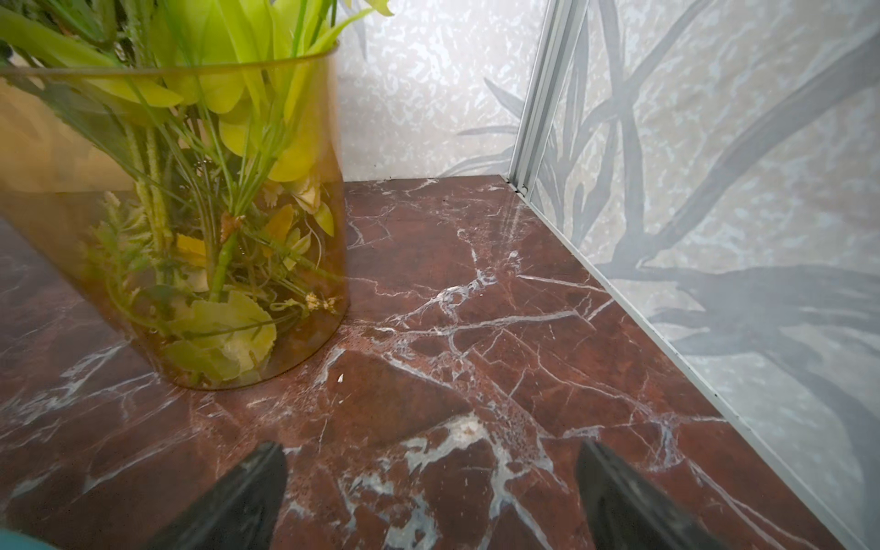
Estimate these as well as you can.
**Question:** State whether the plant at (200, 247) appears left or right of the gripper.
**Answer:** Left.

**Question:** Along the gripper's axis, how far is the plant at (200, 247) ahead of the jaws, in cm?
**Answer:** 6.6 cm.

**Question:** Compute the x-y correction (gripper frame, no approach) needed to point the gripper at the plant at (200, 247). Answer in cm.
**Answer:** 10.4 cm left and 3.7 cm up.

